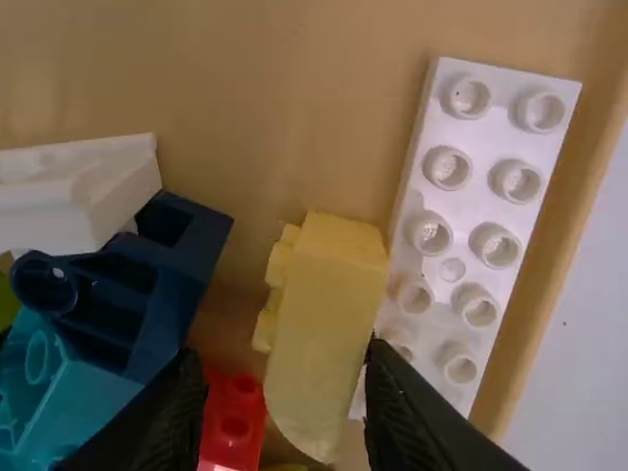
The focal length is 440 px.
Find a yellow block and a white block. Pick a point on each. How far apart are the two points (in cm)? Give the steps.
Yellow block: at (330, 311), depth: about 9.1 cm
White block: at (476, 199), depth: about 10.4 cm
Difference in the image plane: about 4.4 cm
Depth difference = 10.4 - 9.1 = 1.3 cm
Straight-line distance = sqrt(difference in the image plane^2 + depth difference^2) = sqrt(4.4^2 + 1.3^2) = 4.6 cm
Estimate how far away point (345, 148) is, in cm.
11.1
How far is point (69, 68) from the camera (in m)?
0.11
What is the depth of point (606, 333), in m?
0.12
